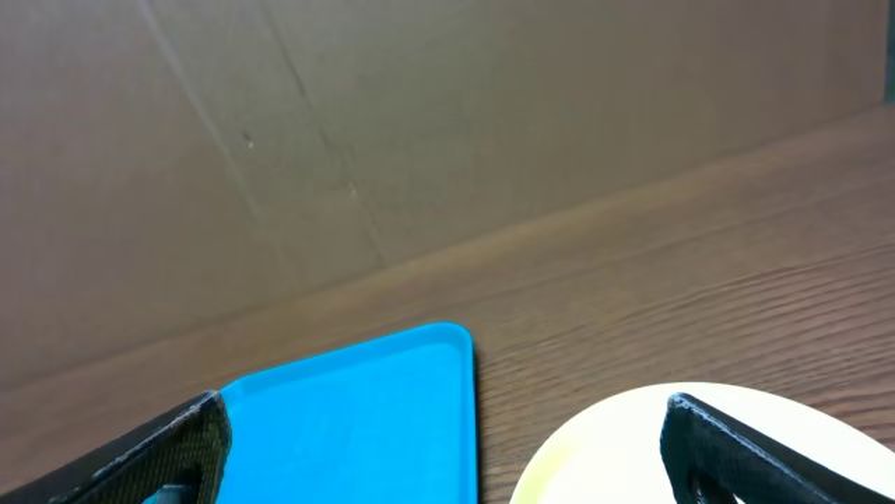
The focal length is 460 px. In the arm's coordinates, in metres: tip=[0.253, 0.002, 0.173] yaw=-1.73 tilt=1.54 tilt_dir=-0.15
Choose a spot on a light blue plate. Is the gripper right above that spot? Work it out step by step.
Light blue plate: at (353, 419)
Going straight down, the gripper lands: below the picture
Error right in the picture ≈ -0.153 m
Error up in the picture ≈ 0.211 m
Picture right, in the arm's axes = (cos(yaw), sin(yaw)) = (cos(-1.73), sin(-1.73)) = (-0.159, -0.987)
Picture up, in the arm's axes = (-sin(yaw), cos(yaw)) = (0.987, -0.159)
Move = error right × picture right + error up × picture up = -0.153 × (-0.159, -0.987) + 0.211 × (0.987, -0.159) = (0.233, 0.117) m
Goal = tip + move = (0.253, 0.002) + (0.233, 0.117) = (0.486, 0.119) m
Distance to move = √(0.233² + 0.117²) = 0.261 m
Lined up (within 0.02 m)? 0.261 ≥ 0.02, so no
